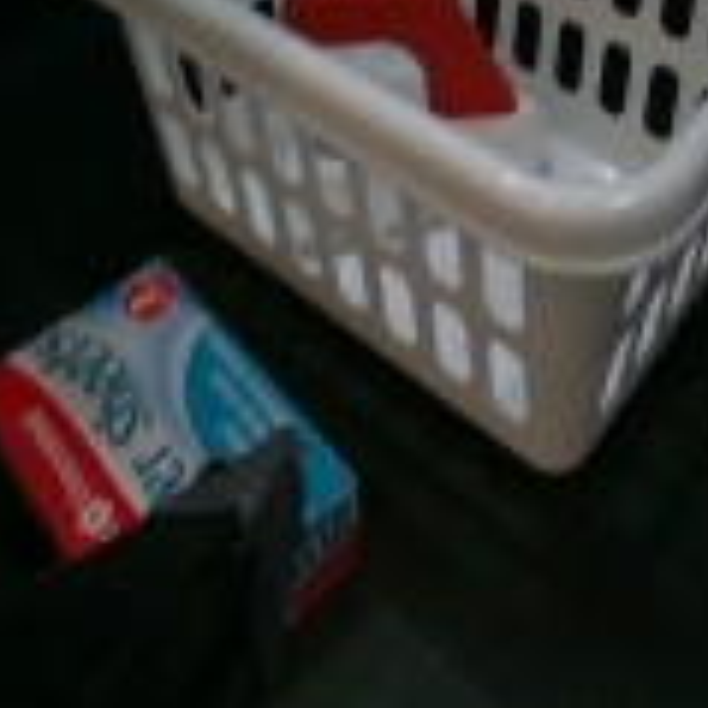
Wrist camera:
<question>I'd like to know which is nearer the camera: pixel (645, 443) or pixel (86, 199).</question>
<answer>pixel (645, 443)</answer>
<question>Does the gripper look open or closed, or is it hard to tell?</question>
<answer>Hard to tell in the dark</answer>
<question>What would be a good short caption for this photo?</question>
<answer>Dryer sheets beside a white plastic basket</answer>
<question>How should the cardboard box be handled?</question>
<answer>Grip it gently by its sides so the cardboard doesn't get crushed.</answer>
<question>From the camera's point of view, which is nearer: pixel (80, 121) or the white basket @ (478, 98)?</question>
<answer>the white basket @ (478, 98)</answer>
